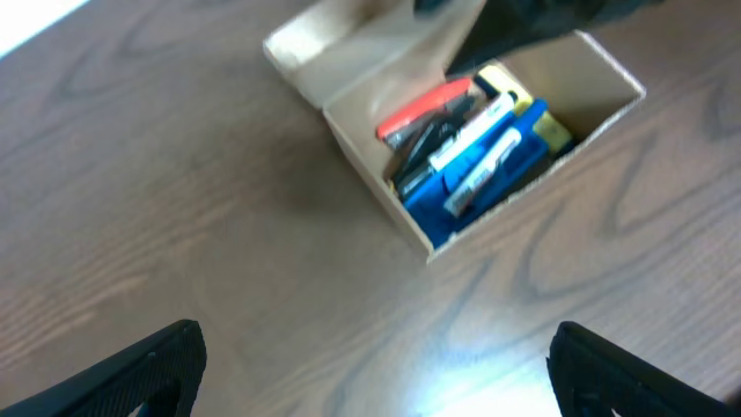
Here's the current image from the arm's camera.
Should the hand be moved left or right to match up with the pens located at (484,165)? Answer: right
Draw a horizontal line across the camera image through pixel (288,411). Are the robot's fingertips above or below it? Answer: above
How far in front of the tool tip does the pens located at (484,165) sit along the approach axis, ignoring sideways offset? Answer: approx. 239mm
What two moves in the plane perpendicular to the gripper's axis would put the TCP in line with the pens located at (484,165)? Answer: right: 96mm, down: 37mm
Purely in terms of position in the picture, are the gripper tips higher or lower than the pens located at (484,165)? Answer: lower
